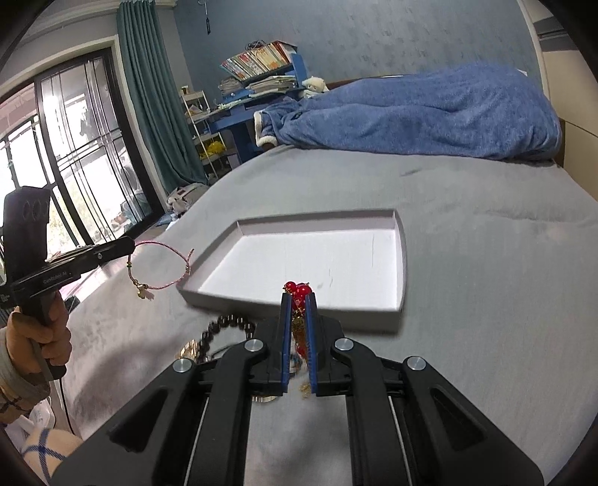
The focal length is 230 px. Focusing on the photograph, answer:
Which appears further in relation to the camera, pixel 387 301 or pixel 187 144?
pixel 187 144

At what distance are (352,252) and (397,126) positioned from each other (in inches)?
27.48

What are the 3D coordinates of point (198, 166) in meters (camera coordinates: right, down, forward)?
(-0.958, -0.770, 2.012)

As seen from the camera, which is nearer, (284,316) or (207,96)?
(284,316)

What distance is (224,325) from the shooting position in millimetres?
261

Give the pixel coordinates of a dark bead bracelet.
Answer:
(224,323)

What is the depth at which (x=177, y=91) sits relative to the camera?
5.262 feet

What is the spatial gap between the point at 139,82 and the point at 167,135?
619 millimetres

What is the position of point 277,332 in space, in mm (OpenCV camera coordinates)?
(-7, 34, 84)

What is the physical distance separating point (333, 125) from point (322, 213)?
715 millimetres

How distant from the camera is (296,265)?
32.9cm

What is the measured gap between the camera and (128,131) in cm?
148.6

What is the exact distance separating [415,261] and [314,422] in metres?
0.230

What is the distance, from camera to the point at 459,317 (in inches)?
7.40

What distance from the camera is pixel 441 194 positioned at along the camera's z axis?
0.406m

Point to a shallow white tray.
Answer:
(400, 258)

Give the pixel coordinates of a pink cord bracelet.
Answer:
[165,267]

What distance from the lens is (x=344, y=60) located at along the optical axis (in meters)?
1.252

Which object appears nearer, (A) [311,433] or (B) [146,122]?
(A) [311,433]

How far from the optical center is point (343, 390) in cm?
6.4
